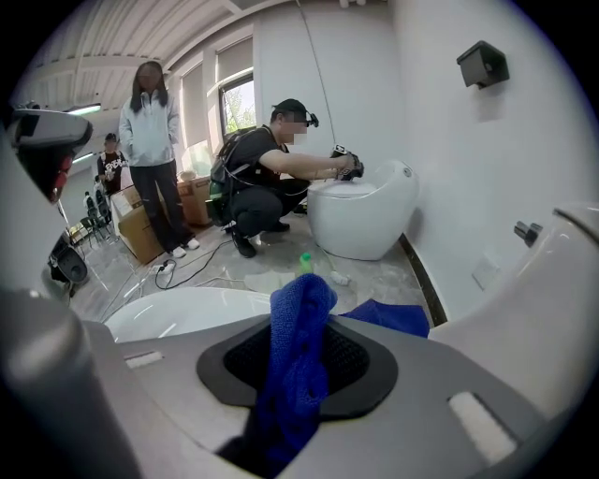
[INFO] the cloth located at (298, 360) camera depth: 3.0 inches
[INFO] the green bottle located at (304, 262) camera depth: 24.8 inches
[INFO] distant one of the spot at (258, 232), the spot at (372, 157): the spot at (372, 157)
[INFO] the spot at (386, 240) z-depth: 30.3 inches
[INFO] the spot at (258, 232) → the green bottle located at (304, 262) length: 12.5 inches
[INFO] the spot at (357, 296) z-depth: 26.5 inches
